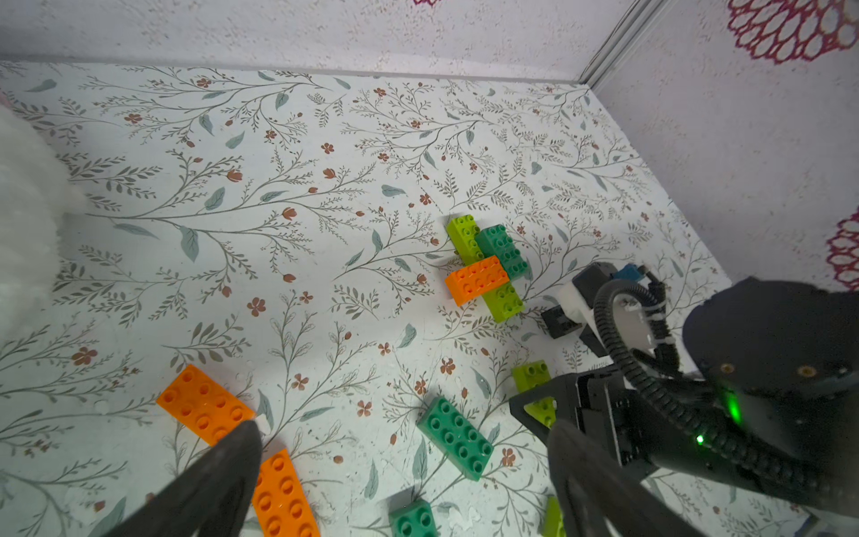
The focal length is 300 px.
Operator: By how much, and which way, is the lime green brick at (505, 304) off to the side of the gripper?
(a) left 11 cm
(b) right 11 cm
Robot: b
Operator: Distance from the jaw tips to the lime green brick at (505, 304) along the approach axis?
(a) 5 cm
(b) 11 cm
(c) 22 cm
(d) 3 cm
Robot: c
Operator: Exercise: find the lateral displacement from the fingertips to the orange brick at (195, 399).
(a) left 16 cm
(b) right 16 cm
Robot: a
Operator: How much space is there between your fingertips and the floral table cover at (257, 249)?
(a) 65 cm
(b) 42 cm
(c) 28 cm
(d) 100 cm
Robot: c
Operator: How far is the orange brick at (195, 399) in front of your fingers, counting only the gripper's forward direction?
(a) 20 cm
(b) 10 cm
(c) 7 cm
(d) 14 cm
Robot: b
